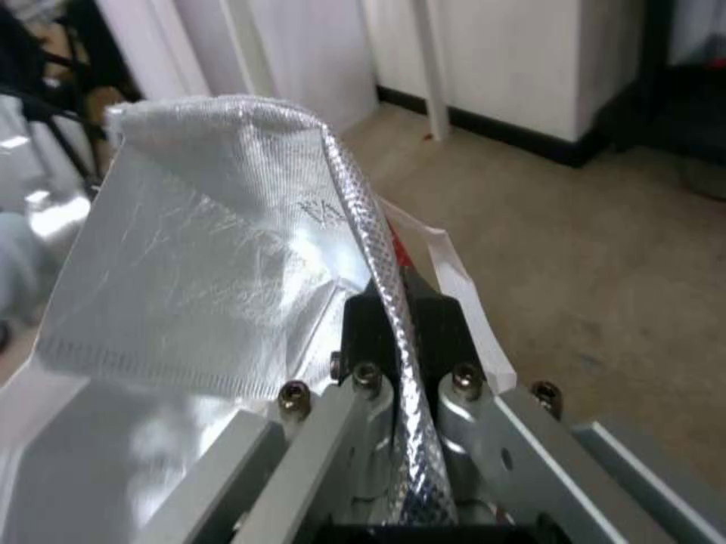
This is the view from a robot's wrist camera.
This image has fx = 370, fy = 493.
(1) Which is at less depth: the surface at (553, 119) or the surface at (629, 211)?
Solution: the surface at (629, 211)
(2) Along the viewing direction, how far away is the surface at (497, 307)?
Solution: 0.724m
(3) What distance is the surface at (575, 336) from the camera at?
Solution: 0.633m
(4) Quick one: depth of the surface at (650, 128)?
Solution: 0.797m
